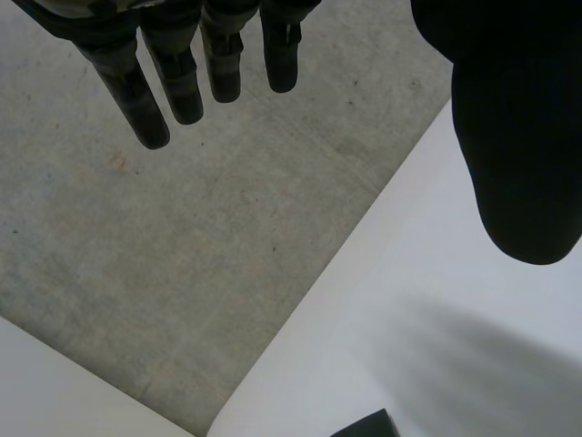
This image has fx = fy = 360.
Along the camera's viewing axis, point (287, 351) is 22.1 inches out.
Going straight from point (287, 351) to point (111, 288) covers 12.9 inches.
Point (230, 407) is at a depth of 24.7 inches.
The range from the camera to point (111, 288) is 24.4 inches.
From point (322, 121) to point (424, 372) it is 19.5 inches.
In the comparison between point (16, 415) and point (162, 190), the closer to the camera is point (16, 415).
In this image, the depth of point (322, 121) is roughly 26.4 inches.
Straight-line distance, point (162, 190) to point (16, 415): 14.6 inches.
